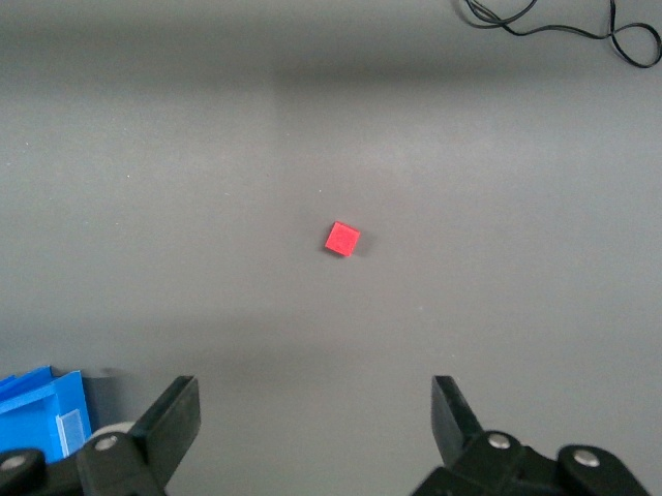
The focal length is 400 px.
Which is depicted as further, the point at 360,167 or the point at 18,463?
the point at 360,167

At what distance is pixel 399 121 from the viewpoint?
1.790 feet

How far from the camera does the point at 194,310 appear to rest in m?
0.57

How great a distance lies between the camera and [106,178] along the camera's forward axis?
556 mm

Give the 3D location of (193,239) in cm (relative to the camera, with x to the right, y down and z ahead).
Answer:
(-19.7, -1.5, 56.4)

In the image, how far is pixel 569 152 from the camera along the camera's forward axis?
21.56 inches

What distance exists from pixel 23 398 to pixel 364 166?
1.688ft

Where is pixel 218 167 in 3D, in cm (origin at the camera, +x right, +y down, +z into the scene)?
(-15.9, -11.3, 55.4)

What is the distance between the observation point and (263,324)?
57.6cm

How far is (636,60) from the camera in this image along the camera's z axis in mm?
534

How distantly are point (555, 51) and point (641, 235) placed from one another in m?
0.28

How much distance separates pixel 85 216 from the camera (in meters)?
0.56

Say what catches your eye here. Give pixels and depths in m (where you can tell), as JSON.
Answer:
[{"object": "loose black cable", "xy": [559, 27]}, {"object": "empty blue bin", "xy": [42, 414]}, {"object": "red cube", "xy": [342, 239], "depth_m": 0.547}]

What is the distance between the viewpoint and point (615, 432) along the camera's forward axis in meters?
0.59

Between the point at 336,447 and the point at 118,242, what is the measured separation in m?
0.44

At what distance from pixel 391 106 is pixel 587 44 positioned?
27.4 cm

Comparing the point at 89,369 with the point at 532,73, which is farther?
the point at 89,369
